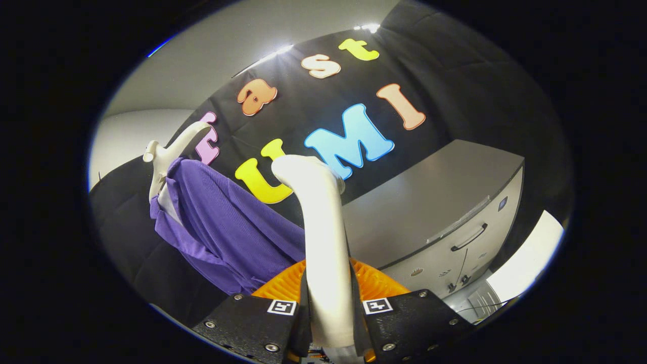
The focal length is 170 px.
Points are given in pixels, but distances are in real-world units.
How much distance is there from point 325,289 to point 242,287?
39.3 cm

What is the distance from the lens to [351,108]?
0.685 meters

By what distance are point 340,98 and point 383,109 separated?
0.699ft

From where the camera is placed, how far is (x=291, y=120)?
71.9 centimetres

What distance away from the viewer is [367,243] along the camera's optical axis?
0.348 meters

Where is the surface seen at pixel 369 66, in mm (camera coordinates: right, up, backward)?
(219, 750, -631)

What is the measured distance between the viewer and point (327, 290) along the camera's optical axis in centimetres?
8.8

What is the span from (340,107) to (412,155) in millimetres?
433

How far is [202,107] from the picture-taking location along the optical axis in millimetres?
666

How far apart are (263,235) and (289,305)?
0.829 feet

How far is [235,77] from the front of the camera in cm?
64.2

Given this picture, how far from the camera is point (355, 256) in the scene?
13.12 inches

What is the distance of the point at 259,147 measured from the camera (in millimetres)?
751

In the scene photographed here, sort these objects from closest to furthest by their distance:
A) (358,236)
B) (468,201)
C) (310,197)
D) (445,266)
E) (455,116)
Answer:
(310,197) → (445,266) → (468,201) → (358,236) → (455,116)

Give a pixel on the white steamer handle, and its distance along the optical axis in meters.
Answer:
(323, 242), 0.114 meters

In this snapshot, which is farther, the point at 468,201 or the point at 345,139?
the point at 345,139

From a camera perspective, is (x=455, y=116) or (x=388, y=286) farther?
(x=455, y=116)

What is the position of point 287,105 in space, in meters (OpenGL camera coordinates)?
(-0.201, 0.467, -0.701)
